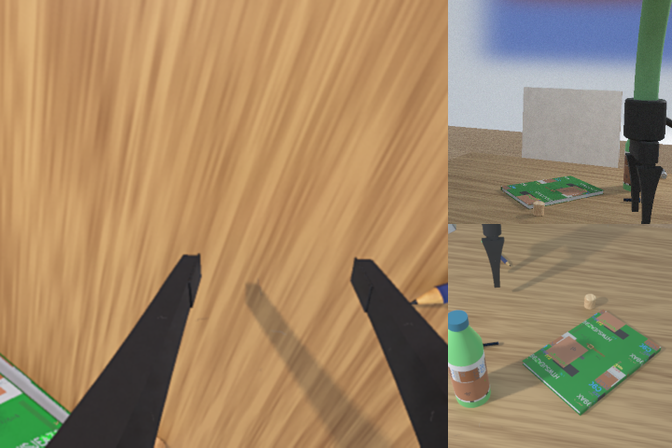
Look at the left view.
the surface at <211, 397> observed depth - 9 inches
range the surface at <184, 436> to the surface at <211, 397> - 2 inches
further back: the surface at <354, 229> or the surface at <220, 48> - The surface at <354, 229>
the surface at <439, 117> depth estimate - 5 inches
